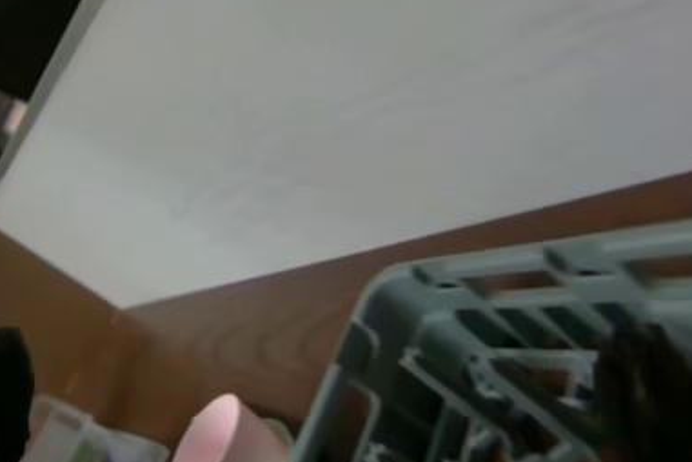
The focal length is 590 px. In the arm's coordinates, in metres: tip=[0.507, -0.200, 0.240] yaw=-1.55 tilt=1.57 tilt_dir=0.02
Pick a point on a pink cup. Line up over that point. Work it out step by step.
Pink cup: pixel (231, 453)
Where the gripper would land: below the image
Error right in the image ~ -0.247 m
Error up in the image ~ 0.215 m
Image right, in the arm's axes = (cos(yaw), sin(yaw)) = (cos(-1.55), sin(-1.55)) = (0.021, -1.000)
Image up, in the arm's axes = (-sin(yaw), cos(yaw)) = (1.000, 0.021)
Move = error right * image right + error up * image up = -0.247 * (0.021, -1.000) + 0.215 * (1.000, 0.021) = (0.210, 0.252) m
Goal = tip + move = (0.507, -0.200) + (0.210, 0.252) = (0.717, 0.052) m
Length of the move = sqrt(0.210**2 + 0.252**2) = 0.328 m
Lined up to begin with (within 0.02 m)? 0.328 >= 0.02, so no
